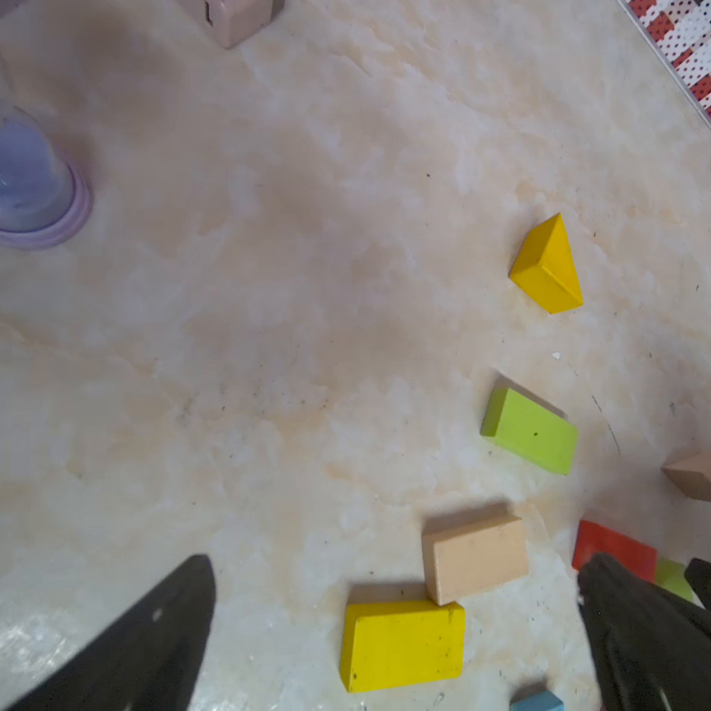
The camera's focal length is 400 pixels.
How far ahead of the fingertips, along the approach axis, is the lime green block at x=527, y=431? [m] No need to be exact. 0.13 meters
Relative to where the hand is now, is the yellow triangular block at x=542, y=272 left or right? right
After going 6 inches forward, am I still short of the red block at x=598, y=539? nope
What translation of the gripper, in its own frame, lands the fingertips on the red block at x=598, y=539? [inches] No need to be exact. right: 5 inches, down: 5 inches, forward: 5 inches
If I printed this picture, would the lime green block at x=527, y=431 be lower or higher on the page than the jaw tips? higher
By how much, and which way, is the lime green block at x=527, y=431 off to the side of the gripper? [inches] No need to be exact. right: 3 inches
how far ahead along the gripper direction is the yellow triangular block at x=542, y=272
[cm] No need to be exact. 18 centimeters
